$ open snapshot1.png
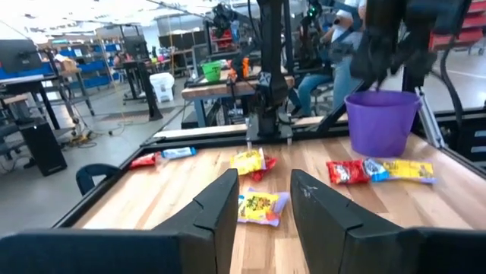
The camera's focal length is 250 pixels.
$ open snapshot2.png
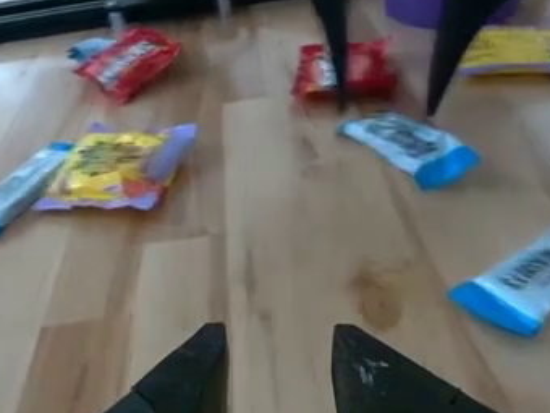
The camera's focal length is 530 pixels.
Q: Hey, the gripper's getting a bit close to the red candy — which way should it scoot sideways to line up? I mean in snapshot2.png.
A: left
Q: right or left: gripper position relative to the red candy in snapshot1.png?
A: left
